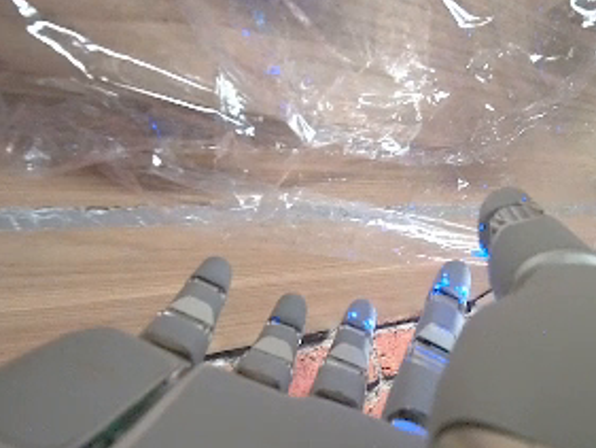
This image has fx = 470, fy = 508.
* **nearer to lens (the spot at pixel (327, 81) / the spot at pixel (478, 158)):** the spot at pixel (327, 81)
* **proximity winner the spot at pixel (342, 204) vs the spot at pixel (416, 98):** the spot at pixel (416, 98)
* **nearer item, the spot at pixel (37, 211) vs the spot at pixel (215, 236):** the spot at pixel (37, 211)
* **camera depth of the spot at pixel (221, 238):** 29.4 cm
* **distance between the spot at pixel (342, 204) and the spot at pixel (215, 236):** 7.9 cm
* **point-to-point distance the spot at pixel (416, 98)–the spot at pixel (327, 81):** 4.8 cm
